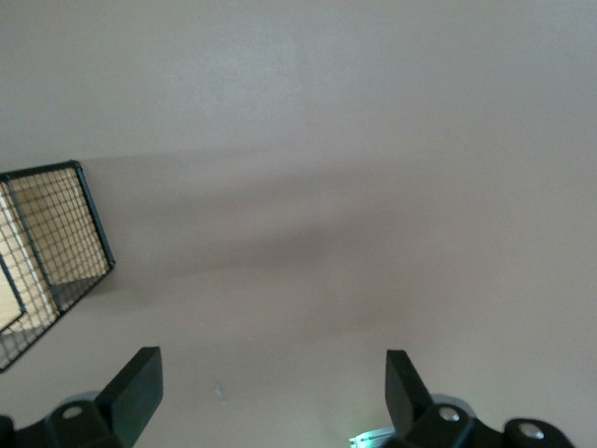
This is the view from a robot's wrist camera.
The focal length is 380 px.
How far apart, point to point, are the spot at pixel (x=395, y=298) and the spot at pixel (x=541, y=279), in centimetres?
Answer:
24.7 cm.
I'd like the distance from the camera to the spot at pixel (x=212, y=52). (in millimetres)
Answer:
485 mm.
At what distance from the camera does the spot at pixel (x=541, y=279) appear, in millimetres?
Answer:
617 mm.
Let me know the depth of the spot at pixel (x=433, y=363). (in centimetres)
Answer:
64.3 cm.
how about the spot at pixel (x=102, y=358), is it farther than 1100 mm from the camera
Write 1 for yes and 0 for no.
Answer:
0
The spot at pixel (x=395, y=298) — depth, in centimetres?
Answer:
60.3 cm.
